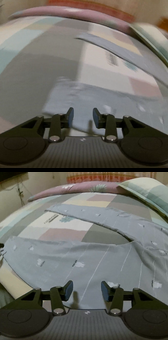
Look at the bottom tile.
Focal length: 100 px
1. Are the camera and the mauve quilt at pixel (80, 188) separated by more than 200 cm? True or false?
false
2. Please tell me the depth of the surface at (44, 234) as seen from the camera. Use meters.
0.348 m
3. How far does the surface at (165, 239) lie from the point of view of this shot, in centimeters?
24.3 cm
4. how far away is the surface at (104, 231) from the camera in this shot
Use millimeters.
306 mm
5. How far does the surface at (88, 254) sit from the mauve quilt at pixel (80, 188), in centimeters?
90.3 cm
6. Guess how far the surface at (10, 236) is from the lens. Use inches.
16.5 in
